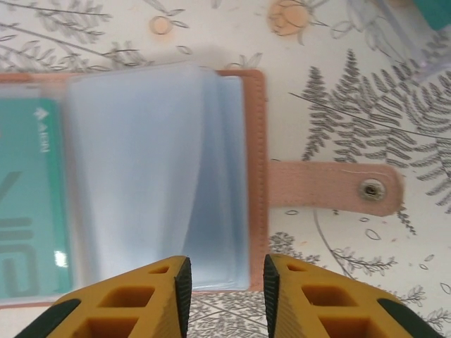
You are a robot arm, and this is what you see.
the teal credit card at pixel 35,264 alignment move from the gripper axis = Left by 8.6cm; down by 2.1cm.
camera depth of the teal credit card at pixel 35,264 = 12.3cm.
